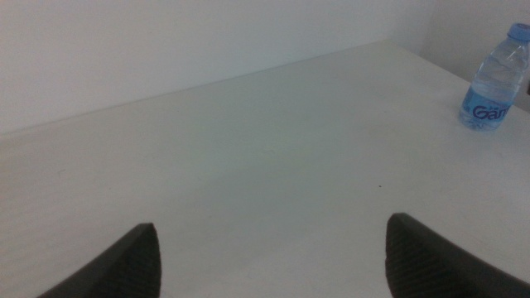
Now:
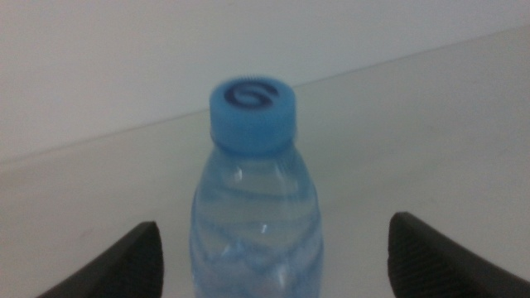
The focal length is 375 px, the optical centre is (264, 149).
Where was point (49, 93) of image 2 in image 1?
[29, 98]
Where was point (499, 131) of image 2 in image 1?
[333, 117]
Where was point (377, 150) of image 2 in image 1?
[251, 130]
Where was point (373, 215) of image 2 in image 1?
[239, 168]
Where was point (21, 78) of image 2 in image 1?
[11, 89]
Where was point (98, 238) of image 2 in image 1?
[67, 186]
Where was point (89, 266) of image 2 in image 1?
on the gripper
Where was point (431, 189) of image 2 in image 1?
[278, 153]
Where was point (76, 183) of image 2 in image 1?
[50, 156]
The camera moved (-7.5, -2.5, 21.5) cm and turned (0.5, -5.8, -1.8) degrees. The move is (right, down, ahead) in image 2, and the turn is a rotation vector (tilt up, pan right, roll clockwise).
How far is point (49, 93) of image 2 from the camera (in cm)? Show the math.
Match in image 1: (29, 98)
Lens distortion: small
Without the rotation = (29, 98) rotated by (-0.5, 5.8, 1.8) degrees = (81, 98)
Shift in x = 81 - 49 = 32 px
Pixels from centre = 81 - 264 = -183 px
Depth = (focal length * move right - pixels from centre * move ahead) / shift = (375 * (-7.5) - (-183) * 21.5) / 32 = (-2812.5 - (-3934.5)) / 32 = 1122 / 32 = 35.1 cm
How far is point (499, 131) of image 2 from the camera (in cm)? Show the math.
Match in image 1: (333, 117)
Lens distortion: small
Without the rotation = (333, 117) rotated by (-0.5, 5.8, 1.8) degrees = (374, 122)
Shift in x = 374 - 499 = -125 px
Pixels from centre = 374 - 264 = 110 px
Depth = (focal length * move right - pixels from centre * move ahead) / shift = (375 * (-7.5) - 110 * 21.5) / (-125) = (-2812.5 - 2365) / (-125) = -5177.5 / (-125) = 41.4 cm
